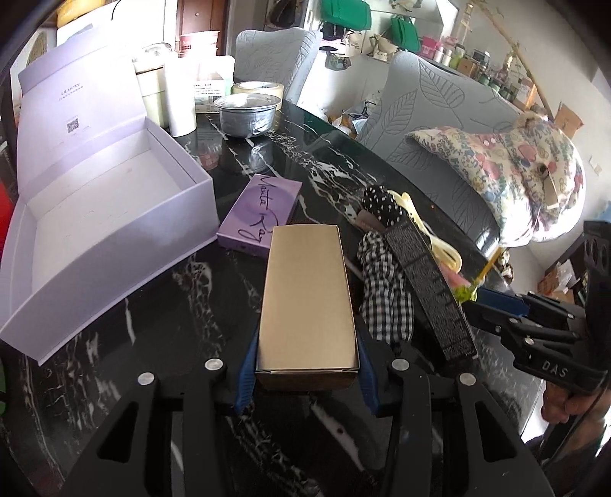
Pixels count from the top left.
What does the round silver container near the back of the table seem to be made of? It seems to be made of shiny metal.
Q: distance between the spot at pixel (454, 312) and the flat purple box at (259, 214)? roughly 16.7 centimeters
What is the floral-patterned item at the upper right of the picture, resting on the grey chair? A piece of floral fabric
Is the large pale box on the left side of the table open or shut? The large pale box is open, with its lid raised.
The flat purple box at (259, 214) — depth? roughly 18.8 centimeters
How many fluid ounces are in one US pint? There are 16 US fluid ounces in one US pint.
closer to camera: the silver bowl at (246, 114) or the long gold box at (307, 290)? the long gold box
Compared with the spot at pixel (424, 187), is the spot at pixel (300, 258) closer to the camera? Write 1 for yes and 0 for no. 1
